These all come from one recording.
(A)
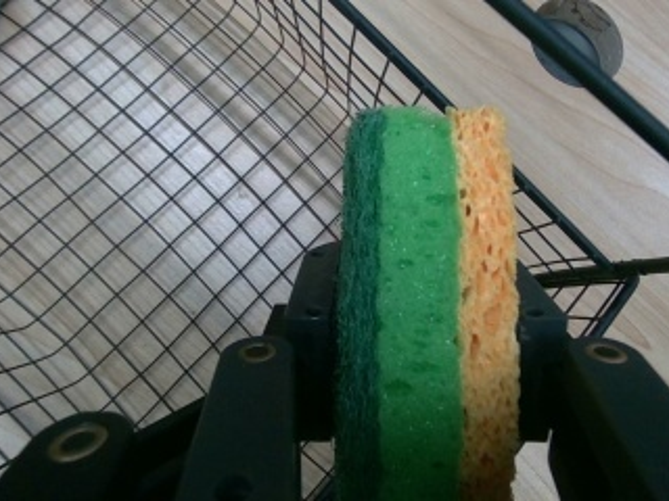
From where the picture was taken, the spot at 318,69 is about 19.7 centimetres away.
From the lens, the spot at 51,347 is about 17.0 centimetres away.
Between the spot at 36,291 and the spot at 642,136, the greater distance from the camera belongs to the spot at 36,291.
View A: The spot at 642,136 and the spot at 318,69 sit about 14.9 centimetres from each other.
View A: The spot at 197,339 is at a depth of 17.5 centimetres.
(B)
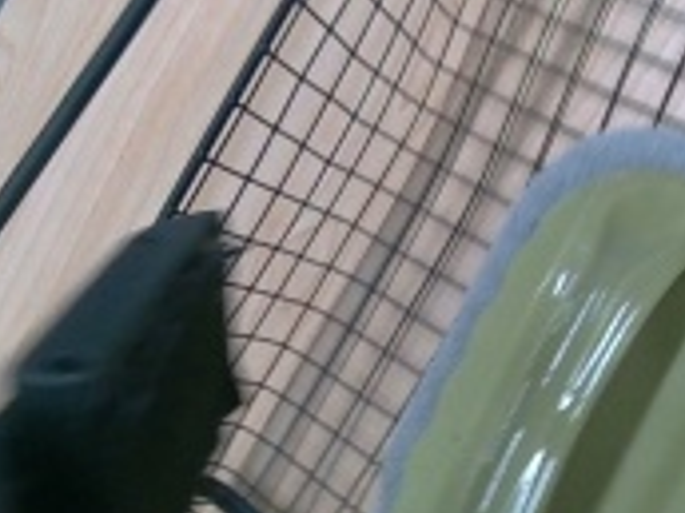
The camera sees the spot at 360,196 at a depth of 25.3 centimetres.
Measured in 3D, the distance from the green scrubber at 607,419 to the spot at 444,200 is 9.1 centimetres.
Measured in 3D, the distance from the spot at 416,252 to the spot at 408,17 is 7.2 centimetres.
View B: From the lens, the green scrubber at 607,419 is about 16.7 centimetres away.
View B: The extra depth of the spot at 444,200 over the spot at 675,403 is 7.1 centimetres.
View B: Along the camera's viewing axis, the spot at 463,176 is 24.0 centimetres out.
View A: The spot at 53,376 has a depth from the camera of 16.9 centimetres.
